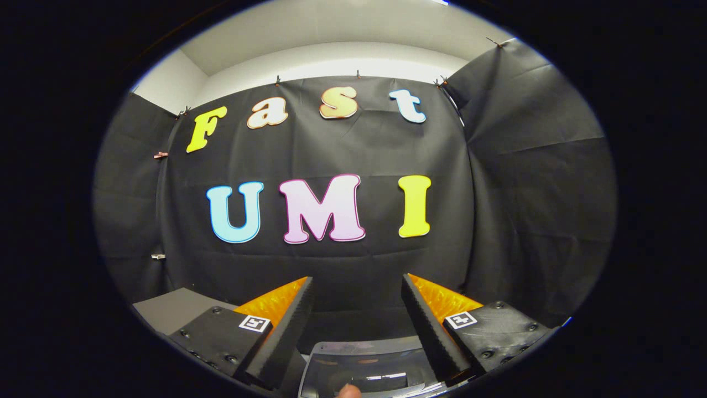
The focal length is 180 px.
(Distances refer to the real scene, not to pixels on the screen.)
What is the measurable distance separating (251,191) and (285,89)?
711mm

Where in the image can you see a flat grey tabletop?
(174, 309)

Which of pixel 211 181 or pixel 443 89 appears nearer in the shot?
pixel 211 181

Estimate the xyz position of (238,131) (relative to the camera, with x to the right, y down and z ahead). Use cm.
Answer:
(-62.6, -42.7, 77.4)

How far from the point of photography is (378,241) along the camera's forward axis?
0.755 metres

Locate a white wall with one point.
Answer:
(331, 57)

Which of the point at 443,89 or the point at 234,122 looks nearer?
the point at 234,122

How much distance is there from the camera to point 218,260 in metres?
0.695

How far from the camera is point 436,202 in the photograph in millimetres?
800

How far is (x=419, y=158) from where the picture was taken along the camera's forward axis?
2.730 feet

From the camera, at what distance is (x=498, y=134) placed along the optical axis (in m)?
0.612

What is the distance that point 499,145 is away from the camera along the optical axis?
0.618 meters

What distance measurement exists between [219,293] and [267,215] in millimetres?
651

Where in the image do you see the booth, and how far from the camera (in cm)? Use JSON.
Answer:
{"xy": [353, 149], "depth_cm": 81.7}

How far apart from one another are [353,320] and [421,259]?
18.30 inches

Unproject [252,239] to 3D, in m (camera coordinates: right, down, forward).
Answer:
(-0.468, 0.211, 0.725)

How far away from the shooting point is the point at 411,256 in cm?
74.7

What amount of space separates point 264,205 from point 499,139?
1170 mm

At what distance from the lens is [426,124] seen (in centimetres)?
88.2
